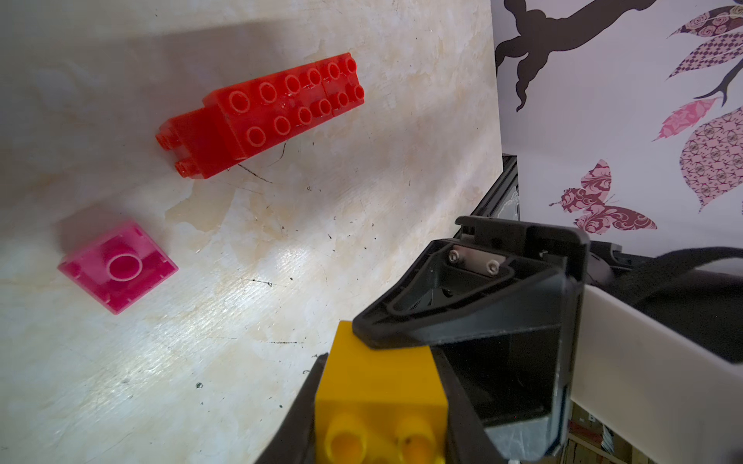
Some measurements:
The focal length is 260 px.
how far away is the yellow brick near (380, 398) from the camera in this shot
a: 3.4 cm
b: 1.8 cm
c: 12.6 cm
d: 6.5 cm
Answer: d: 6.5 cm
Let me check the distance from the yellow brick near (380, 398) to the long red lego brick near (251, 115).
a: 64.6 cm
b: 29.7 cm
c: 13.6 cm
d: 6.3 cm
Answer: c: 13.6 cm
What is the longest measurement of the long red lego brick near (251, 115)?
a: 8.3 cm
b: 5.7 cm
c: 12.2 cm
d: 17.9 cm
Answer: c: 12.2 cm
